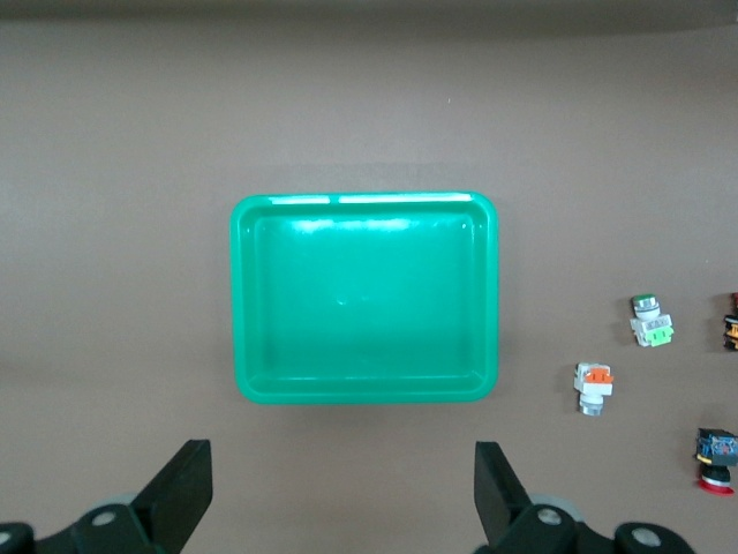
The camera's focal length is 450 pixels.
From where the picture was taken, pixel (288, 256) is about 58.3 centimetres away.
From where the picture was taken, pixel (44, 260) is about 58.6 centimetres away.
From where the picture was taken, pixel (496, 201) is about 57.6 centimetres away.
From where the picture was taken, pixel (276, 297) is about 58.7 centimetres away.
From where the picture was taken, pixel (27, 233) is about 58.4 centimetres away.
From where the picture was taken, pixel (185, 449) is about 13.7 centimetres away.
